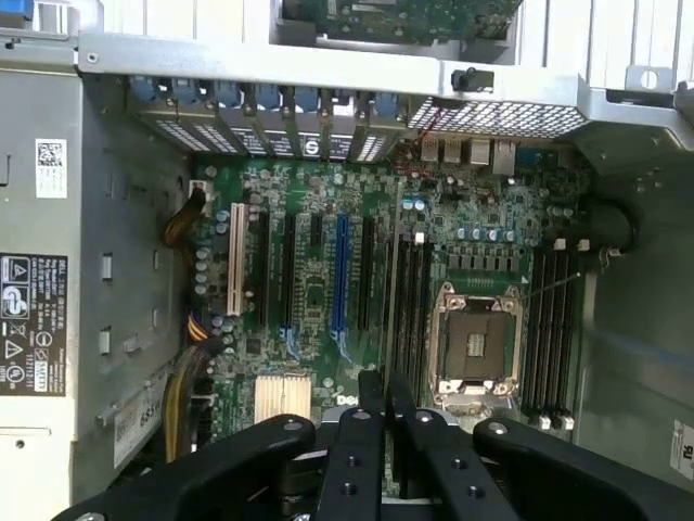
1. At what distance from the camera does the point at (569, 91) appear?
Around 19.7 cm.
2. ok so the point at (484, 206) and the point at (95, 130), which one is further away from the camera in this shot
It's the point at (484, 206).
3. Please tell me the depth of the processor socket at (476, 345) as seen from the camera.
Depth: 35.5 cm.
